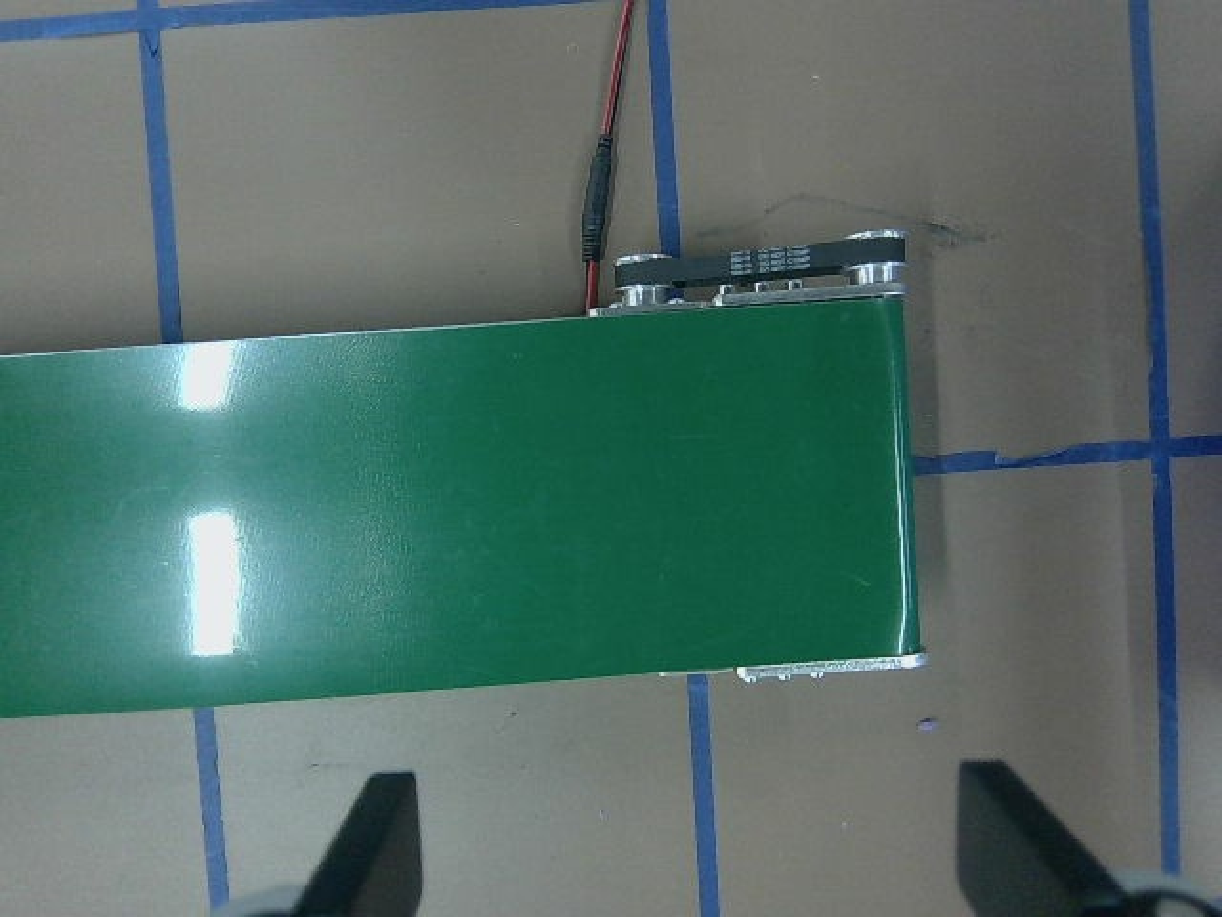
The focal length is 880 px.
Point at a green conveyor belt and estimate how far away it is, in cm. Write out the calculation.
Position in the image: (461, 514)
Edge pixels: (444, 327), (463, 686)
Apparent size = sqrt((463 - 444)^2 + (686 - 327)^2) = 360 px
Actual size: about 15.0 cm
Depth = focal length * actual size / apparent size = 880 * 15.0 / 360 = 36.7 cm
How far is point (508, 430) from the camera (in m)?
0.368
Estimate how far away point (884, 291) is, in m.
0.369
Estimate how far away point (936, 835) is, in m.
0.447
